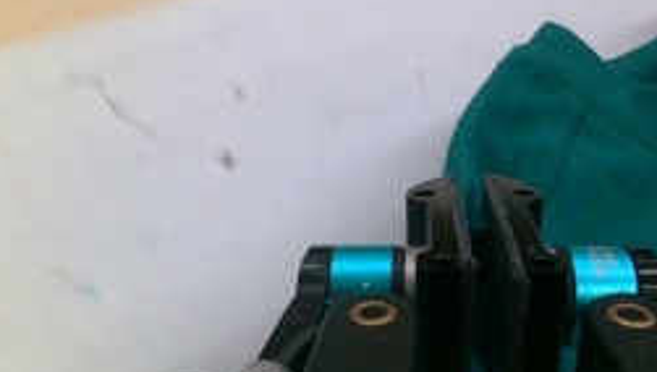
The spot at pixel (158, 85) — depth?
Options: 15.2cm | 22.4cm | 10.3cm | 33.0cm
22.4cm

Estimate how far from the lens the spot at pixel (537, 318) is.
Options: 11.2cm | 7.7cm
7.7cm

how far is it the spot at pixel (537, 318) to the spot at pixel (95, 213)
Options: 83.3cm | 15.0cm | 26.6cm | 47.0cm
15.0cm

How far off is the spot at pixel (226, 11) from whoever took this picture?
Options: 38.7cm | 92.2cm | 25.0cm | 59.7cm
25.0cm

What's the camera depth reading for the spot at pixel (218, 171)?
Options: 31.3cm | 19.8cm | 12.5cm
19.8cm

